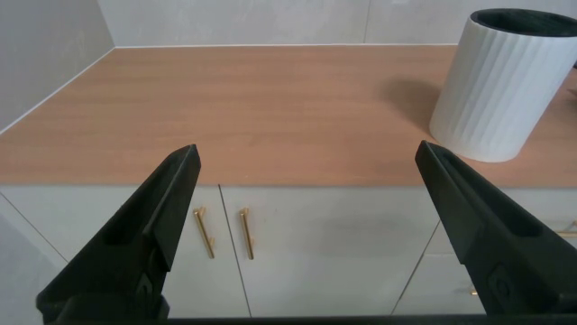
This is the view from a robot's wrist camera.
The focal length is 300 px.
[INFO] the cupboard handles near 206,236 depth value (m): 0.551
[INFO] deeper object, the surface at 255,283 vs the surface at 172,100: surface at 255,283
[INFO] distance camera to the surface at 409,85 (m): 0.688
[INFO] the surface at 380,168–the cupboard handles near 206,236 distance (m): 0.337
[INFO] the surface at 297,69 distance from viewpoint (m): 0.766
